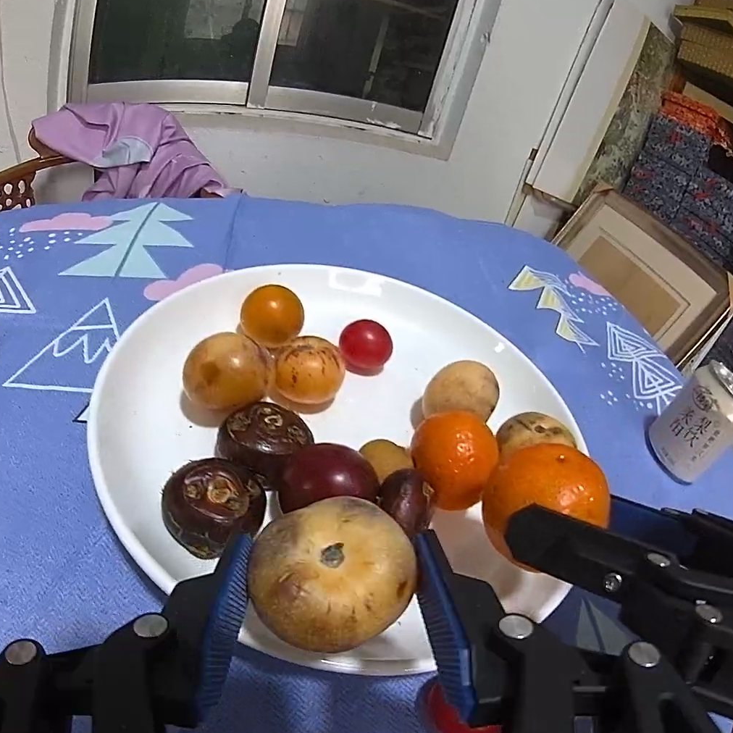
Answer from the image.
Input: In standard image coordinates, where y grows downward, which of the tan fruit at (332, 577) or the drink can at (710, 411) has the larger y value?
Output: the tan fruit
Input: If a hook dragged the white plate at (143, 430) horizontally until it reached the nearer side edge of the picture, would it move right or left?
Output: left
Input: Would lifting the white plate at (143, 430) straight up in the picture leave it on the right side of the image?
Output: no
